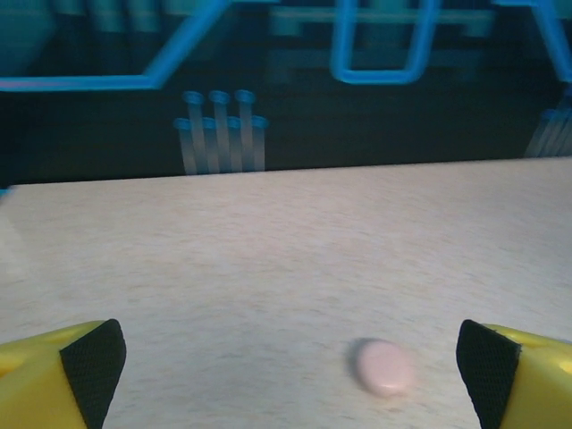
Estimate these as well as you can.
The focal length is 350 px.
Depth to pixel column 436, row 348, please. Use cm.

Approx. 33.1 cm.

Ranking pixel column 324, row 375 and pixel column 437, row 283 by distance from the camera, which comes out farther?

Pixel column 437, row 283.

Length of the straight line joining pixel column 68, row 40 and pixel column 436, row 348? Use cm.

Approx. 55.5 cm.

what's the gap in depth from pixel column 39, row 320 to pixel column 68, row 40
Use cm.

Approx. 9.2 cm.

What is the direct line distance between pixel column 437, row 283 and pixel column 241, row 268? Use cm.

Approx. 22.6 cm.

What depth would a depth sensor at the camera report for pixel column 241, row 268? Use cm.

Approx. 40.7 cm.

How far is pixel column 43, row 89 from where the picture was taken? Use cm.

Approx. 46.4 cm.

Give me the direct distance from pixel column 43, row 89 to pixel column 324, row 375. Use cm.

Approx. 50.2 cm.

